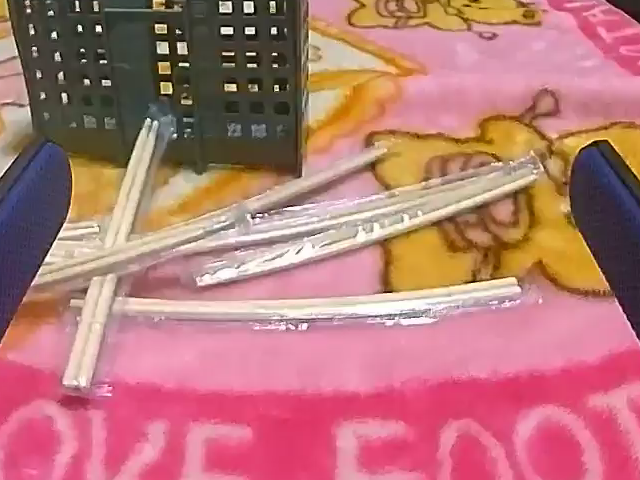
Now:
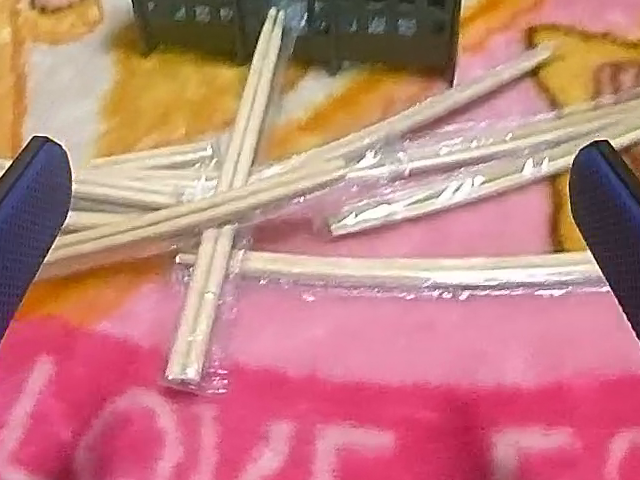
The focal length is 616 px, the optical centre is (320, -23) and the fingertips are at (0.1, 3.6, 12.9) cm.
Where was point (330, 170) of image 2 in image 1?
[194, 236]
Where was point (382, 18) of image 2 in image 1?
[238, 124]
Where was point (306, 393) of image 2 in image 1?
[178, 400]
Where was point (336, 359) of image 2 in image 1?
[202, 374]
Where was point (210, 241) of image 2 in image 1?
[96, 286]
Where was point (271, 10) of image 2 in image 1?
[147, 120]
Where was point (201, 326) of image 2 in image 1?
[90, 348]
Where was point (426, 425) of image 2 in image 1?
[279, 421]
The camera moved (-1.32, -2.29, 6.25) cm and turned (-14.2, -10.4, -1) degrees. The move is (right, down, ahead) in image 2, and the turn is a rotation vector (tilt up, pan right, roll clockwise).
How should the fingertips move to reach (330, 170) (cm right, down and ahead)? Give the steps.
Same point in image 1: (194, 236)
Lens distortion: too large to triangulate
Depth: about 22.5 cm
Right of the camera: about 0.4 cm
Down from the camera: about 7.3 cm
From the fingertips = (right, down, depth) - fingertips = (0.4, 7.3, 22.5) - (0.1, 3.6, 12.9) = (0.3, 3.7, 9.6) cm
Is that point where the fingertips would close? no
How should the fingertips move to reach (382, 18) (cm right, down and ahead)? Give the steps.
Same point in image 1: (238, 124)
Lens distortion: too large to triangulate
Depth: about 29.1 cm
Right of the camera = (x - centre x) * depth / focal length = (382 - 320) * 29.1 / 616 = 2.9 cm
Down from the camera = (y - centre y) * depth / focal length = (18 - (-23)) * 29.1 / 616 = 1.9 cm
From the fingertips = (right, down, depth) - fingertips = (2.9, 1.9, 29.1) - (0.1, 3.6, 12.9) = (2.8, -1.7, 16.2) cm
Is that point where the fingertips would close? no
